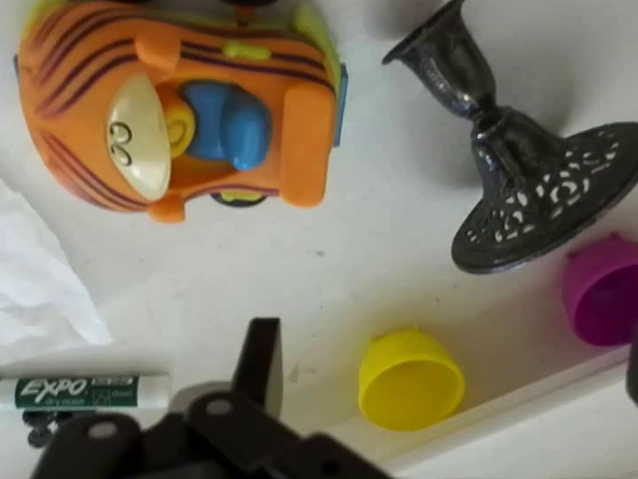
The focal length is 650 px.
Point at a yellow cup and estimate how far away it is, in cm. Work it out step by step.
Position in the image: (412, 379)
Endpoints: (357, 379), (464, 379)
Size in the image = 464 - 357 = 107 px
Real size: about 5.9 cm
Depth = focal length * real size / size in the image = 650 * 5.9 / 107 = 35.8 cm
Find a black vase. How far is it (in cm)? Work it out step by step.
Position in the image: (520, 158)
Endpoints: (414, 30), (581, 232)
Size in the image = sqrt((581 - 414)^2 + (232 - 30)^2) = 262 px
Real size: about 10.1 cm
Depth = focal length * real size / size in the image = 650 * 10.1 / 262 = 25.1 cm
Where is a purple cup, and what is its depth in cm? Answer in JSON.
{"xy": [621, 290], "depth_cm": 35.9}
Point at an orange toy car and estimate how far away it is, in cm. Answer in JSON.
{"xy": [192, 109], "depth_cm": 23.9}
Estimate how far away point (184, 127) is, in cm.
23.8
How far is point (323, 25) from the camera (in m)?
0.271
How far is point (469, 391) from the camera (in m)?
0.412
